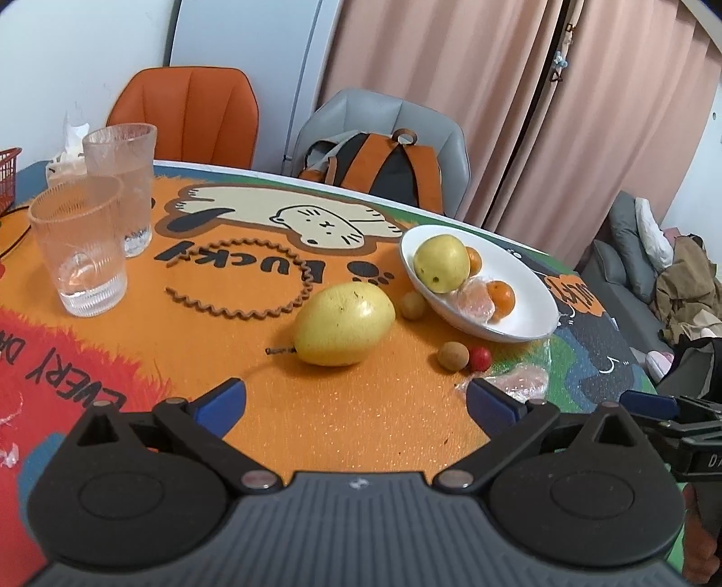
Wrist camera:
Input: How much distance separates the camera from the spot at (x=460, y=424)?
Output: 24.5 cm
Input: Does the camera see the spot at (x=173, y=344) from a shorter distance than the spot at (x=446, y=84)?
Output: yes
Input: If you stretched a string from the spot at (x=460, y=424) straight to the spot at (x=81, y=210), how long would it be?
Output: 35.5 cm
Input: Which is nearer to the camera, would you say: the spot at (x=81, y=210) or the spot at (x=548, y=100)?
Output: the spot at (x=81, y=210)
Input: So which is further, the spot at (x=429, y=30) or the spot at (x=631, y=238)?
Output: the spot at (x=631, y=238)
